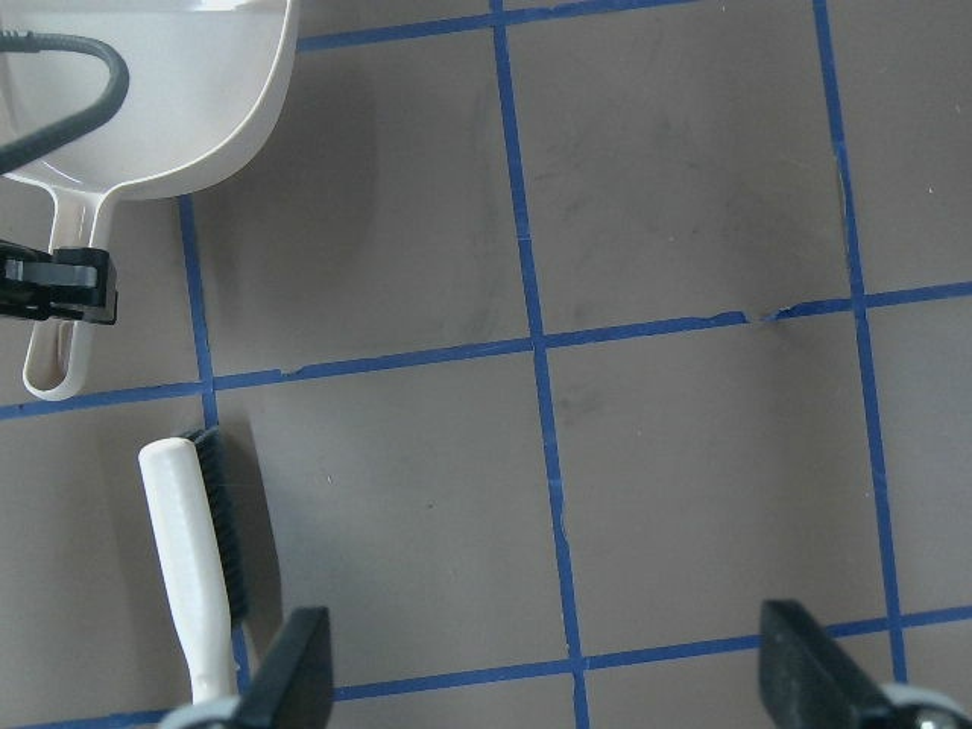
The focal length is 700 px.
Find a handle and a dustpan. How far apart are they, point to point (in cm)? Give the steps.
Handle: at (179, 515), depth ≈ 46.1 cm
Dustpan: at (210, 61), depth ≈ 50.9 cm
Difference in the image plane ≈ 32.0 cm
Depth difference = 50.9 − 46.1 = 4.8 cm
Total distance = √(difference in the image plane² + depth difference²) = √(32.0² + 4.8²) = 32.4 cm
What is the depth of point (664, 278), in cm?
51.6
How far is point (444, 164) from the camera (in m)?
0.514
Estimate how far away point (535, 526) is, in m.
0.519
